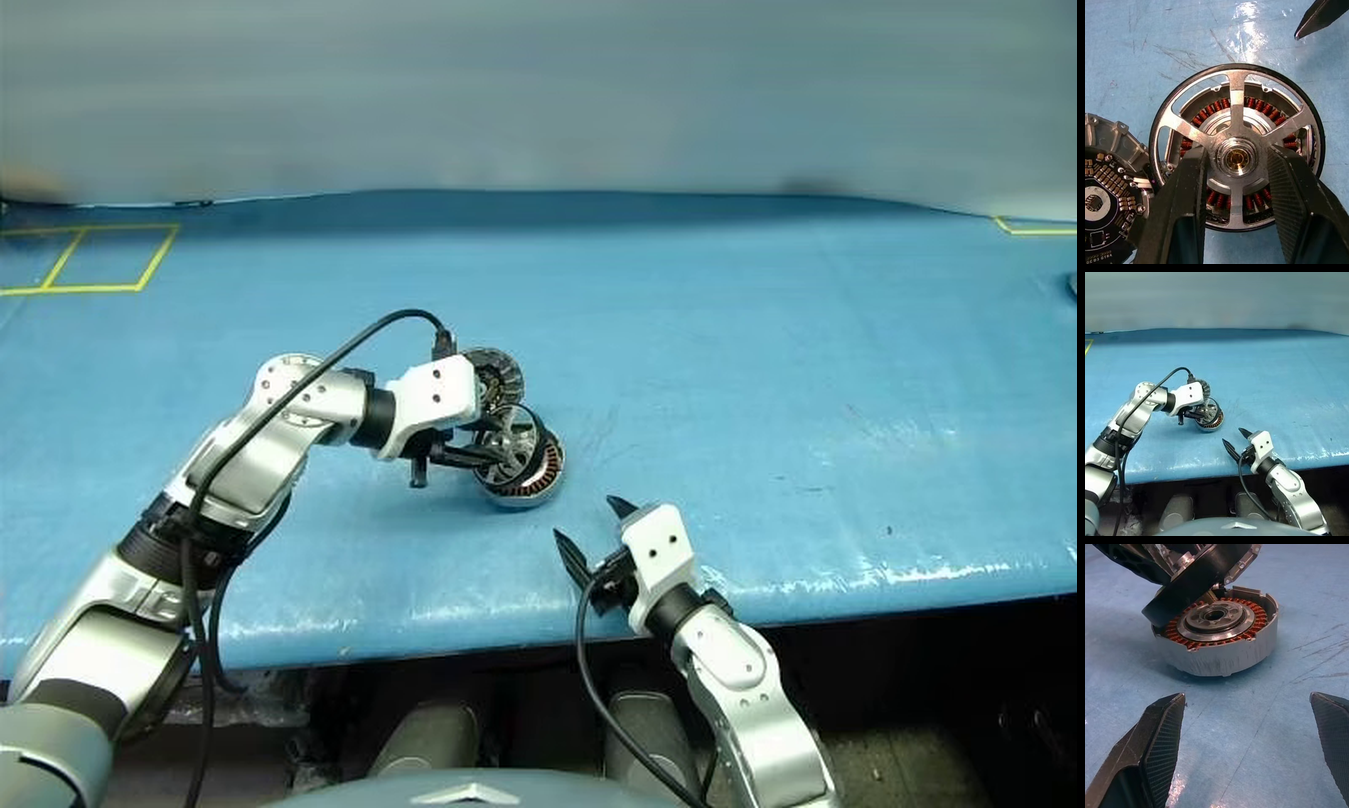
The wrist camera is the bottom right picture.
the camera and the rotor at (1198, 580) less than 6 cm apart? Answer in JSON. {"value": false}
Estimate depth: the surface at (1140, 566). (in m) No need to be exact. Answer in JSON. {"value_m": 0.13}
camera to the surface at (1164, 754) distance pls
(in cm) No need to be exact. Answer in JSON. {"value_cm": 8}
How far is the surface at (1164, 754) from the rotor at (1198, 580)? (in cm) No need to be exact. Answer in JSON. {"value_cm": 9}
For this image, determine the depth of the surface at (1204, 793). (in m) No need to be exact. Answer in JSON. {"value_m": 0.11}
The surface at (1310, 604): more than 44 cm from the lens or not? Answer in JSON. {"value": false}
